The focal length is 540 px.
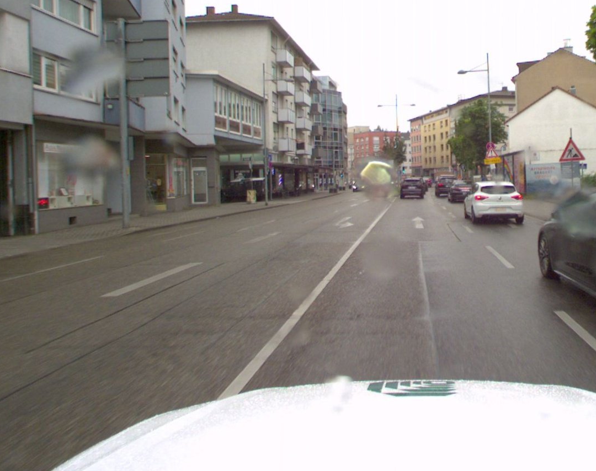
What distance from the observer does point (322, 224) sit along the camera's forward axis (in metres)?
18.6

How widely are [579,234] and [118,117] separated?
21.4 m

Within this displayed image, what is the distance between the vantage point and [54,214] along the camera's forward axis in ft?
69.5

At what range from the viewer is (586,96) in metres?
54.8

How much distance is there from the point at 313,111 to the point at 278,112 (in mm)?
16674

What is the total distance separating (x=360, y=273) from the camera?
8720mm

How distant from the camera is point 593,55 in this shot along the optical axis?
11031 millimetres

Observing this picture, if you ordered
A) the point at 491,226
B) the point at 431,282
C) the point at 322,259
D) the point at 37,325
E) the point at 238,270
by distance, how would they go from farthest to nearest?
the point at 491,226
the point at 322,259
the point at 238,270
the point at 431,282
the point at 37,325

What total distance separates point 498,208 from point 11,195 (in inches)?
627

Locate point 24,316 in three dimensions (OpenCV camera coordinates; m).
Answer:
(-3.13, 0.90, 7.29)

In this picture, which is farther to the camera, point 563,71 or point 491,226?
point 563,71

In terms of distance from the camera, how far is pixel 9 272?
12.1 metres

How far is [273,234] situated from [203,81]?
2380cm

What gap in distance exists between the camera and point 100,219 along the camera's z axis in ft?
78.4

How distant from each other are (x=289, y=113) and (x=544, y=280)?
45.5 m

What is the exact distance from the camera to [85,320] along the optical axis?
6.84 meters

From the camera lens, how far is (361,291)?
7.30 meters

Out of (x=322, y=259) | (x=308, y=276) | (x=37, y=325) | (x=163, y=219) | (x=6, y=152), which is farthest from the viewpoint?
(x=163, y=219)

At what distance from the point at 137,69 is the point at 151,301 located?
15.9 meters

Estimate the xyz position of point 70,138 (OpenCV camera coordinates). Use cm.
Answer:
(-818, -370, 2186)

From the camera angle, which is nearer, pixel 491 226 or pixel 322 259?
pixel 322 259

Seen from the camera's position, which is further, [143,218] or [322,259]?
[143,218]

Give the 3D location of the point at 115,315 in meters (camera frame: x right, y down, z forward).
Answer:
(-2.00, 0.87, 6.87)
